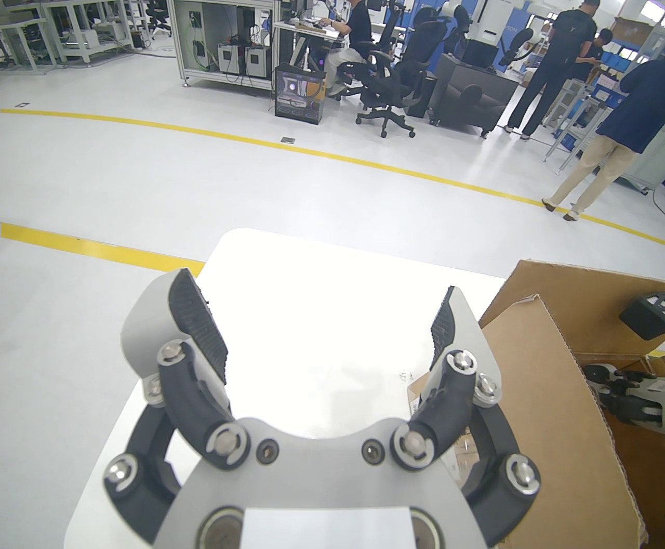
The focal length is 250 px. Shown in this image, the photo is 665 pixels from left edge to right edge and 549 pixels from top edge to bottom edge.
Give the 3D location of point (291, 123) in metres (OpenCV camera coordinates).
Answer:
(-0.322, -1.517, 2.415)

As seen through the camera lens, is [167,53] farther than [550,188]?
Yes

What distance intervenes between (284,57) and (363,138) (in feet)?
4.207

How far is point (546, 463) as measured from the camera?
0.145 meters

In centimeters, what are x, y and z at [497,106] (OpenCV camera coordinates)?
(198.5, -194.9, 268.0)

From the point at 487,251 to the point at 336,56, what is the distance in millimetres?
2553

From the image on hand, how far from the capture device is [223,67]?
2660 mm

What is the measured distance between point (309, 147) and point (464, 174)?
1.445m

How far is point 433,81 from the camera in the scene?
282.0 cm

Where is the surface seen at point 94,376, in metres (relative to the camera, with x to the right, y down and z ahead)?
(-0.860, 0.372, 0.877)

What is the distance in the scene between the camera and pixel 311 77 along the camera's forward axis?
227.3cm

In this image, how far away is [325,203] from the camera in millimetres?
1686

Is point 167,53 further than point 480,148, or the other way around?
point 167,53

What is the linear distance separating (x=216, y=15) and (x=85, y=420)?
12.003 feet

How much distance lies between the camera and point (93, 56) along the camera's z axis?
3158mm

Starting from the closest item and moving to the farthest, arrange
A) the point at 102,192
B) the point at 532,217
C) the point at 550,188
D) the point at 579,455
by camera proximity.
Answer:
the point at 579,455
the point at 102,192
the point at 532,217
the point at 550,188

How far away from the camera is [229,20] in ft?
8.313

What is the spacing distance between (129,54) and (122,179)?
3.646 metres

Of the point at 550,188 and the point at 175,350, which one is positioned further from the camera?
the point at 550,188

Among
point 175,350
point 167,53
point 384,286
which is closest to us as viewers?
point 175,350

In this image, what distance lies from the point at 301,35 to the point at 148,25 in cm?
355.6

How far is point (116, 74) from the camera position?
9.168ft

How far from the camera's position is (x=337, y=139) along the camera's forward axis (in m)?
2.323
